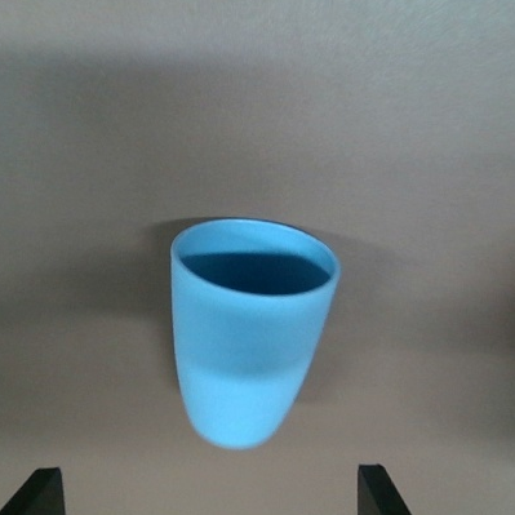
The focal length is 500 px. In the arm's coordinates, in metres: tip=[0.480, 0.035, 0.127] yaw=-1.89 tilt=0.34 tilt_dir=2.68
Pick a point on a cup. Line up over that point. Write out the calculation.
Cup: pixel (254, 282)
Where the gripper would land: (226, 360)
Error right in the picture ≈ 0.012 m
Error up in the picture ≈ 0.012 m
Picture right, in the arm's axes = (cos(yaw), sin(yaw)) = (cos(-1.89), sin(-1.89)) = (-0.314, -0.949)
Picture up, in the arm's axes = (-sin(yaw), cos(yaw)) = (0.949, -0.314)
Move = error right × picture right + error up × picture up = 0.012 × (-0.314, -0.949) + 0.012 × (0.949, -0.314) = (0.008, -0.015) m
New position = tip + move = (0.480, 0.035) + (0.008, -0.015) = (0.488, 0.020) m
Length of the move = √(0.008² + (-0.015)²) = 0.017 m
Lined up already (within 0.02 m)? 0.017 < 0.02, so yes
